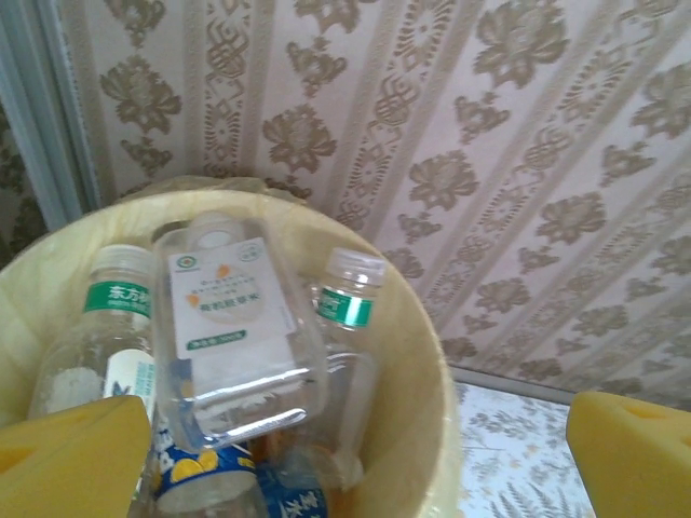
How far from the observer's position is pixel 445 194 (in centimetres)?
41.6

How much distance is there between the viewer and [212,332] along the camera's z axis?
0.22 metres

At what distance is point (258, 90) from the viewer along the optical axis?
1.157 feet

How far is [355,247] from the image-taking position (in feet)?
1.04

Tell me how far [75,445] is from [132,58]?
35.9 centimetres

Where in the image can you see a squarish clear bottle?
[232, 336]

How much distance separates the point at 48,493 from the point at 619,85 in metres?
0.40

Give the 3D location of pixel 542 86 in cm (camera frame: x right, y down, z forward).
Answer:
(15.3, -13.7, 32.9)

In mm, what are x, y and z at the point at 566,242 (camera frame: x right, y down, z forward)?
(232, -19, 447)

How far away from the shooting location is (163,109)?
0.37 meters

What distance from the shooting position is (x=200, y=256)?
264 millimetres

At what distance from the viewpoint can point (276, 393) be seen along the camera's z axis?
208 millimetres

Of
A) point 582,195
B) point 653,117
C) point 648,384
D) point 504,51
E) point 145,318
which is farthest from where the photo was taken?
point 648,384

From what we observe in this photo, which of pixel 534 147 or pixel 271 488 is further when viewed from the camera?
pixel 534 147

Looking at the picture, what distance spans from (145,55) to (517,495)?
2.057ft

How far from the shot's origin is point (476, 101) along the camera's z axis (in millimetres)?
344

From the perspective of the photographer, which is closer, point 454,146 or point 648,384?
point 454,146
